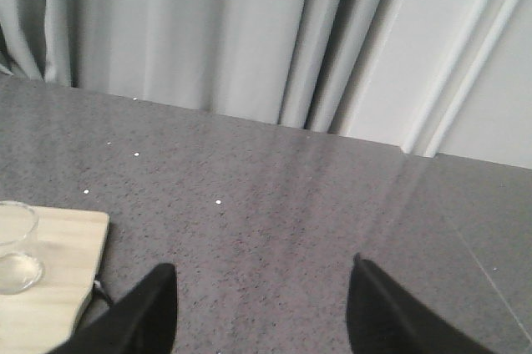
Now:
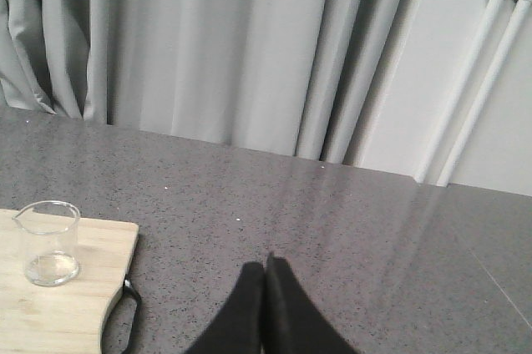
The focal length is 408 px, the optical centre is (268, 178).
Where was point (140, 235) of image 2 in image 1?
[112, 224]
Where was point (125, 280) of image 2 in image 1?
[95, 280]
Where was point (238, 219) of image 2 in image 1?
[218, 202]
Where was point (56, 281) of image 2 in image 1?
[17, 288]
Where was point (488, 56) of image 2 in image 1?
[489, 21]
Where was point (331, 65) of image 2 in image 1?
[320, 27]
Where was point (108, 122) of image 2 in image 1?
[73, 84]
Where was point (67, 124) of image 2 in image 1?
[26, 88]
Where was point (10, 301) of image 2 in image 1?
out of view
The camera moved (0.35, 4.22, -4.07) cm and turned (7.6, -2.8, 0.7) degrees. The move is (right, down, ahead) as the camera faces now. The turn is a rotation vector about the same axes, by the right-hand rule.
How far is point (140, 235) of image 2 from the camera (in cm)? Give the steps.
In image 1: (112, 224)
Lens distortion: small
Without the rotation = (112, 224) rotated by (-7.6, 2.8, -0.7) degrees = (132, 280)
Parallax in y = 280 - 235 = 45 px
Pixels from centre = 280 - 178 = 102 px
Depth = (focal length * move down - pixels from centre * move ahead) / parallax = (408 * 4.22 - 102 * (-4.07)) / 45 = (1721.76 - (-415.14)) / 45 = 2136.9 / 45 = 47.5 cm
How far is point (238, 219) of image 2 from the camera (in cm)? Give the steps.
In image 1: (218, 202)
Lens distortion: small
Without the rotation = (218, 202) rotated by (-7.6, 2.8, -0.7) degrees = (238, 257)
Parallax in y = 257 - 219 = 38 px
Pixels from centre = 257 - 178 = 79 px
Depth = (focal length * move down - pixels from centre * move ahead) / parallax = (408 * 4.22 - 79 * (-4.07)) / 38 = (1721.76 - (-321.53)) / 38 = 2043.29 / 38 = 53.8 cm
